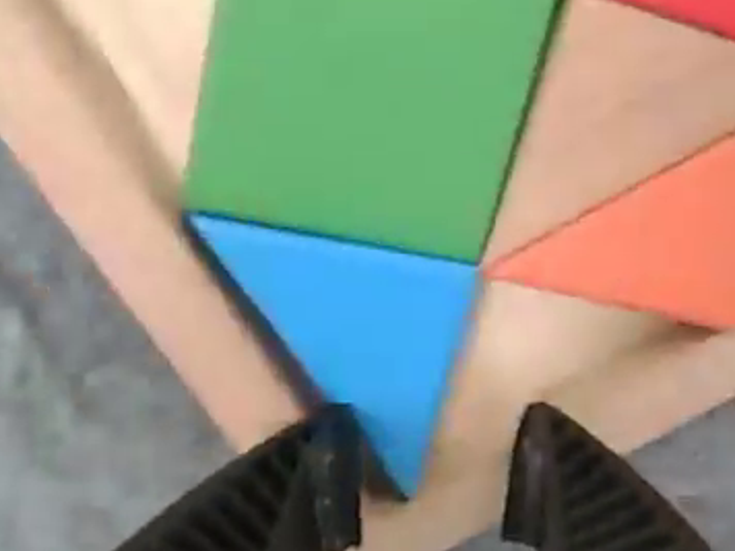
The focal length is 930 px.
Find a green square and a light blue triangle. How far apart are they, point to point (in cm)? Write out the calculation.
Green square: pixel (378, 34), depth ~ 10.6 cm
Light blue triangle: pixel (368, 316), depth ~ 11.9 cm
Offset across the image ~ 3.3 cm
Depth offset = 11.9 - 10.6 = 1.3 cm
Straight-line distance = sqrt(offset across the image**2 + depth offset**2) = sqrt(3.3**2 + 1.3**2) = 3.5 cm
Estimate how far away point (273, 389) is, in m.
0.12
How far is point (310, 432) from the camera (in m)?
0.12
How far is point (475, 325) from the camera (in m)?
0.13
